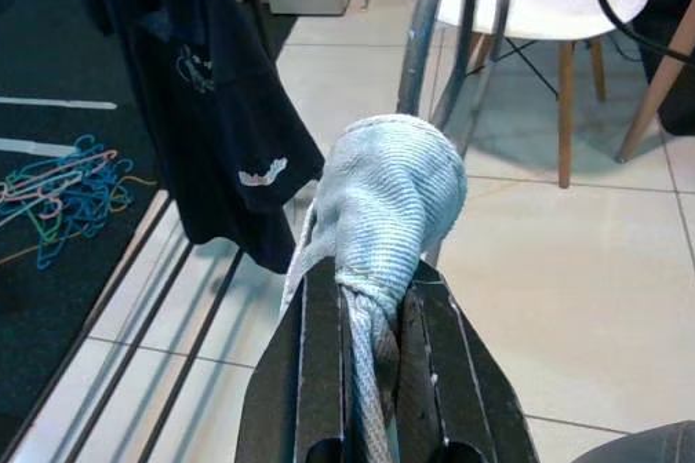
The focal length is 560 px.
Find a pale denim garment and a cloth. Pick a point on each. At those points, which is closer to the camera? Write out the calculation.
Pale denim garment: at (389, 197), depth ≈ 9.4 cm
Cloth: at (236, 150), depth ≈ 77.6 cm
Compare the depths: 9.4 < 77.6
Closer: pale denim garment
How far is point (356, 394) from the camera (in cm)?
7.4
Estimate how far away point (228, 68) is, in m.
0.699
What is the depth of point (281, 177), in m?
0.814
